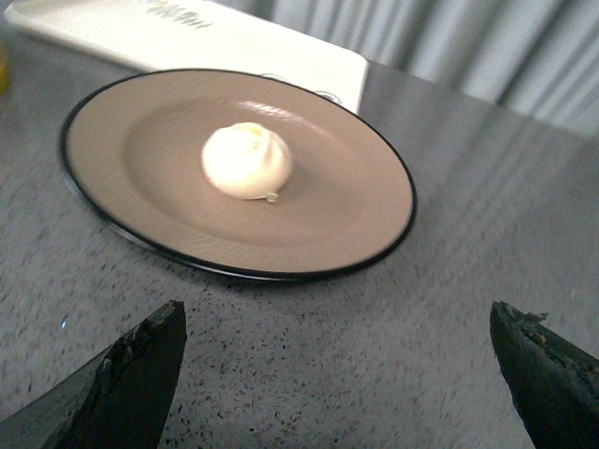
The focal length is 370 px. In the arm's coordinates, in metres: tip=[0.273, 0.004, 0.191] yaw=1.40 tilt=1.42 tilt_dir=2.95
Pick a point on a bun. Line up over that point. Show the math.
Bun: pixel (246, 161)
Going straight down, the gripper lands: below the picture
Offset right in the picture ≈ -0.035 m
Offset up in the picture ≈ 0.136 m
Picture right, in the arm's axes = (cos(yaw), sin(yaw)) = (cos(1.40), sin(1.40)) = (0.170, 0.985)
Picture up, in the arm's axes = (-sin(yaw), cos(yaw)) = (-0.985, 0.170)
Move = offset right * picture right + offset up * picture up = -0.035 * (0.170, 0.985) + 0.136 * (-0.985, 0.170) = (-0.140, -0.011) m
Target = tip + move = (0.273, 0.004) + (-0.140, -0.011) = (0.133, -0.007) m
Distance to move = sqrt((-0.140)^2 + (-0.011)^2) = 0.140 m
Lined up already (within 0.02 m)? 0.140 >= 0.02, so no
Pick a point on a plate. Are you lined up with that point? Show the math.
Plate: pixel (141, 141)
Going straight down, the gripper lands: below the picture
Offset right in the picture ≈ -0.104 m
Offset up in the picture ≈ 0.159 m
Picture right, in the arm's axes = (cos(yaw), sin(yaw)) = (cos(1.40), sin(1.40)) = (0.170, 0.985)
Picture up, in the arm's axes = (-sin(yaw), cos(yaw)) = (-0.985, 0.170)
Move = offset right * picture right + offset up * picture up = -0.104 * (0.170, 0.985) + 0.159 * (-0.985, 0.170) = (-0.174, -0.075) m
Target = tip + move = (0.273, 0.004) + (-0.174, -0.075) = (0.099, -0.071) m
Distance to move = sqrt((-0.174)^2 + (-0.075)^2) = 0.189 m
Lined up (within 0.02 m)? 0.189 >= 0.02, so no
